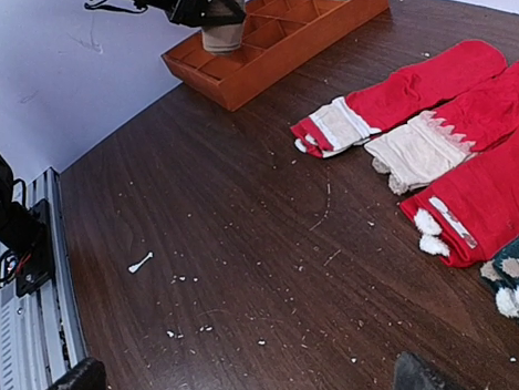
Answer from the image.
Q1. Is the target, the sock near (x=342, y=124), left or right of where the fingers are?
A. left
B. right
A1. B

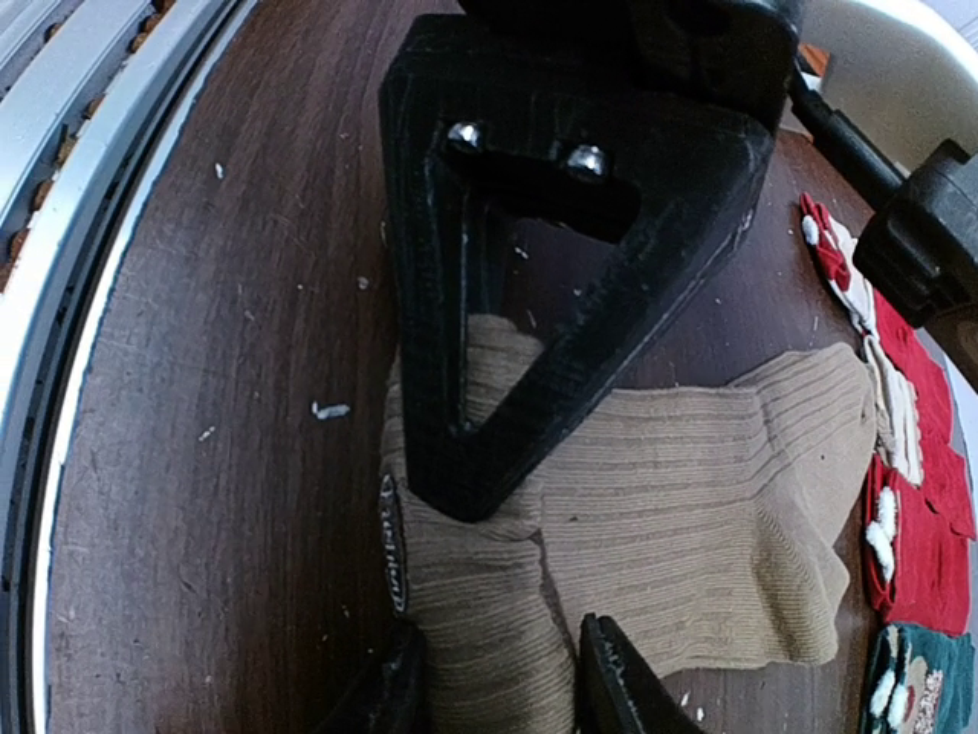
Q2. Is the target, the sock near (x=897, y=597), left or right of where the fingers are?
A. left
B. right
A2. B

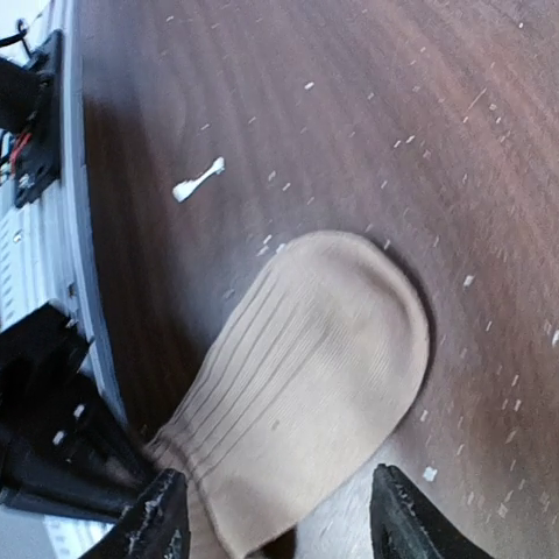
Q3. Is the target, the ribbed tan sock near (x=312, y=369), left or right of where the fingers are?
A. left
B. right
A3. B

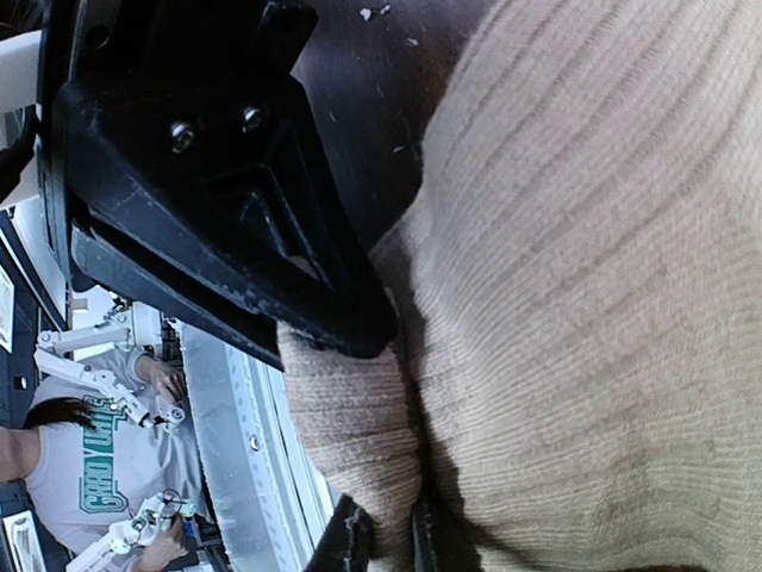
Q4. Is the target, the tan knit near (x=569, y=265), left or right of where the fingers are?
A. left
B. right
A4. B

